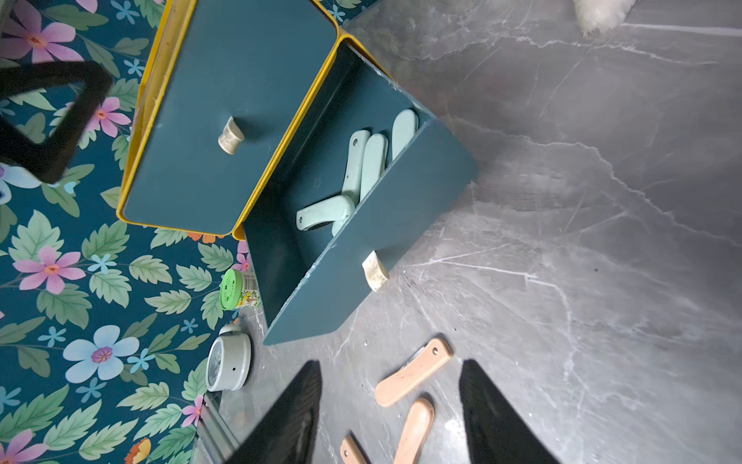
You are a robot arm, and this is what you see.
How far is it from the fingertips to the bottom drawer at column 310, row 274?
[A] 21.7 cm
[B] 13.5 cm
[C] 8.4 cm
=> [C] 8.4 cm
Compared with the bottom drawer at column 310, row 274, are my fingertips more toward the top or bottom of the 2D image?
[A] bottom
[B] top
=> [A] bottom
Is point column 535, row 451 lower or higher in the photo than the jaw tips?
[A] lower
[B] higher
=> [A] lower
